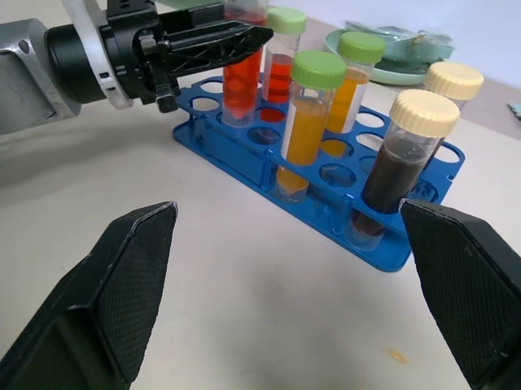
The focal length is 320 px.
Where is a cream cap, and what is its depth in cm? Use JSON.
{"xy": [422, 113], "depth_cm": 17.3}
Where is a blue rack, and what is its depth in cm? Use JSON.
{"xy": [247, 153], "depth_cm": 27.6}
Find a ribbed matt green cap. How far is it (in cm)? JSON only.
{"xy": [286, 20], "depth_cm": 27.0}
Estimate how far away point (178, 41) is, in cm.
20.1
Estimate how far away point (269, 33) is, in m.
0.221
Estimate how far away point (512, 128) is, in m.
0.427
